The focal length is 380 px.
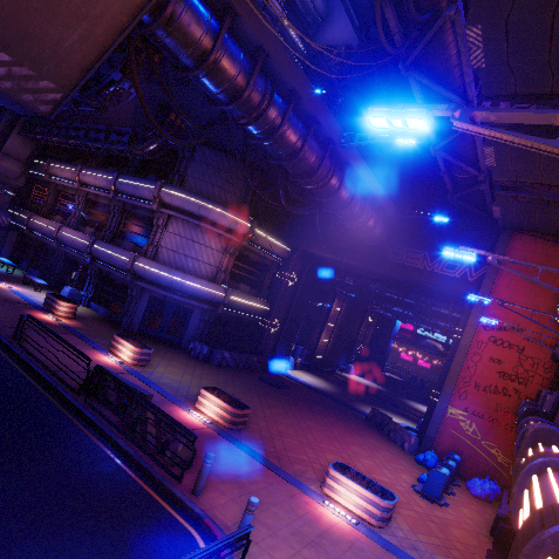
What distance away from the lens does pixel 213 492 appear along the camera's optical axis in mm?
9263

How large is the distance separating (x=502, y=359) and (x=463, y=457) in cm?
520

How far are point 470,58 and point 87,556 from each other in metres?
13.7

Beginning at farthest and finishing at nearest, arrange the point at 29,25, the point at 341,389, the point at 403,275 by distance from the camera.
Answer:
the point at 341,389 → the point at 403,275 → the point at 29,25

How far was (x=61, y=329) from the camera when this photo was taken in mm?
19305

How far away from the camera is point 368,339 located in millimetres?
44371

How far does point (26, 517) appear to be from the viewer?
273 inches

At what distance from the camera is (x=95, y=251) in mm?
26095

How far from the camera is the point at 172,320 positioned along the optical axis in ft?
80.0

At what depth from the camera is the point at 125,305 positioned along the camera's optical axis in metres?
24.3

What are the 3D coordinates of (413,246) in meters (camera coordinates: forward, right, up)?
(23.29, 8.45, 2.01)

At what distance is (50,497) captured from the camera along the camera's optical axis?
7635mm

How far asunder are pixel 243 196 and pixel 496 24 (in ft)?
58.4

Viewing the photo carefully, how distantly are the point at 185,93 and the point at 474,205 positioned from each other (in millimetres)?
16385

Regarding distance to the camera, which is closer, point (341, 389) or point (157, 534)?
point (157, 534)

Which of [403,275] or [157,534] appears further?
[403,275]

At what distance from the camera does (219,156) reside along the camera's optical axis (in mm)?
24089

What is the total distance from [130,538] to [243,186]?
20.7m

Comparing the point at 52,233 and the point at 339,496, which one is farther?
the point at 52,233

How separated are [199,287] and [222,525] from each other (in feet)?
53.5

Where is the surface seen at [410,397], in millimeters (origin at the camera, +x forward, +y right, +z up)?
(38676, 14263, -12843)

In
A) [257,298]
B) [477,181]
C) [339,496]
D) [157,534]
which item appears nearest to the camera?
[157,534]

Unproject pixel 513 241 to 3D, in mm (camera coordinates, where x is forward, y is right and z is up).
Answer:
(18430, 11908, 1874)
